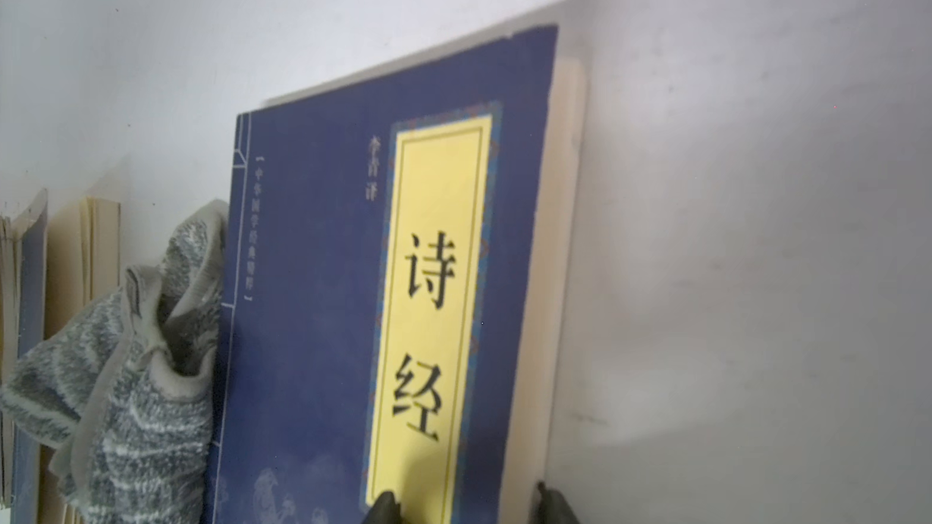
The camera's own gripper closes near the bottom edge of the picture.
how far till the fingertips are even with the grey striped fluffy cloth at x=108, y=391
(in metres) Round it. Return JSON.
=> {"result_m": 0.05}
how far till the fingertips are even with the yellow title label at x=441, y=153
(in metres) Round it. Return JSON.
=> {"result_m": 0.04}
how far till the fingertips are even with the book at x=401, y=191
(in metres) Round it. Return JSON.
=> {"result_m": 0.04}
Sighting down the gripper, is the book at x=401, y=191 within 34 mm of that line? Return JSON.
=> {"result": false}
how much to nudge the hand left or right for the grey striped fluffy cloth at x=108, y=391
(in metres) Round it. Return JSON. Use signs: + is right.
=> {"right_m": -0.13}
